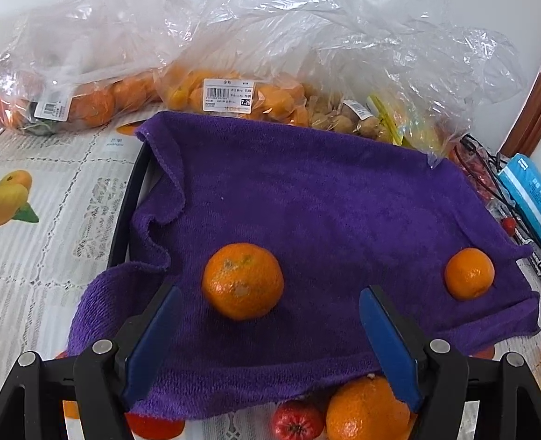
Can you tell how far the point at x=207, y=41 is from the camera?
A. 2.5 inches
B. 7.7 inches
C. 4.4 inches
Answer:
B
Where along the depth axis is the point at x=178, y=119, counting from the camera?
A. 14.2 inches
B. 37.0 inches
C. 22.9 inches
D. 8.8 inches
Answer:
D
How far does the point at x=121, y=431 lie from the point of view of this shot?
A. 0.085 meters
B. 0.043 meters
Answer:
B
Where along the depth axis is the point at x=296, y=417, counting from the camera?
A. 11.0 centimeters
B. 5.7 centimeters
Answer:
A
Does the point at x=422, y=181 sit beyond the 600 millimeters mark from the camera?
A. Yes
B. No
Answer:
B
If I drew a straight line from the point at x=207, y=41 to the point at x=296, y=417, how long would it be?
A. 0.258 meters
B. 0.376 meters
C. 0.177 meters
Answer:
A
